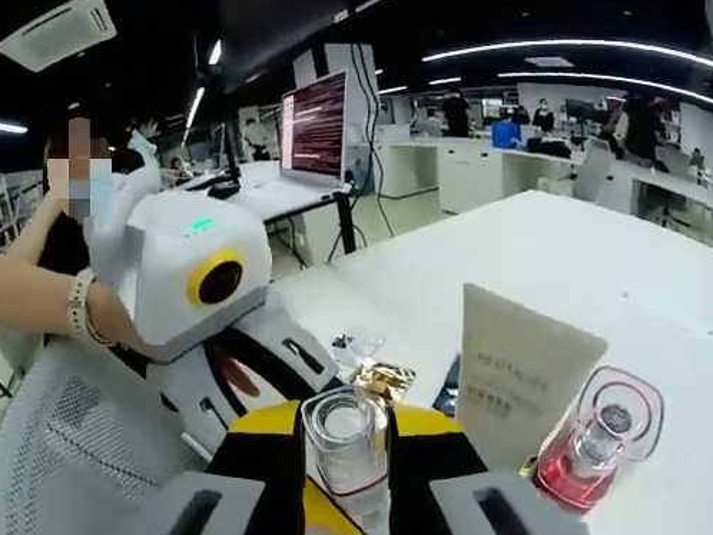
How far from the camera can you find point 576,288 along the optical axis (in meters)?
0.399

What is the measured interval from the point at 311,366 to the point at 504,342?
0.328 ft

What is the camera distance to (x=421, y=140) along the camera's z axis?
3.246 metres

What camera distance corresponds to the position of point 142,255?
0.296 feet

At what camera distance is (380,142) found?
3506 mm

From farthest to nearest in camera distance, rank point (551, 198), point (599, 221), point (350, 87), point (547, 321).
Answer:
point (551, 198) → point (599, 221) → point (350, 87) → point (547, 321)

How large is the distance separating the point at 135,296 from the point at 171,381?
0.151 ft

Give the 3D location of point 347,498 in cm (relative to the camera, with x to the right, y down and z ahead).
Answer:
(-0.3, 10.3, 10.6)

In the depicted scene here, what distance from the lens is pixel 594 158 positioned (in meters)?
1.460

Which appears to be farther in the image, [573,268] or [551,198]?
[551,198]

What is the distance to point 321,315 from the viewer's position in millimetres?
434

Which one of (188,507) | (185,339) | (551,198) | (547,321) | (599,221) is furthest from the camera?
(551,198)

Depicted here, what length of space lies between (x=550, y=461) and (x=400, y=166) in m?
3.673

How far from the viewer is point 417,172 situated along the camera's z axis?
3.612 m

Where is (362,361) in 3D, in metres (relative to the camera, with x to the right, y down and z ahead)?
(0.008, 0.108, 0.336)

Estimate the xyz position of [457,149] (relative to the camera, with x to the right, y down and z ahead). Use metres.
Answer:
(0.944, -1.101, 2.566)

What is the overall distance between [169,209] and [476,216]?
758mm

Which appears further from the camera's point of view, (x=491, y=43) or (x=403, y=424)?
(x=491, y=43)

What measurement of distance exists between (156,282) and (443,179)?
303.2cm

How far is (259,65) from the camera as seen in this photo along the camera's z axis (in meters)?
0.564

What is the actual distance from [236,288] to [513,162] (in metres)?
2.754

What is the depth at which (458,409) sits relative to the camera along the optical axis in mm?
127
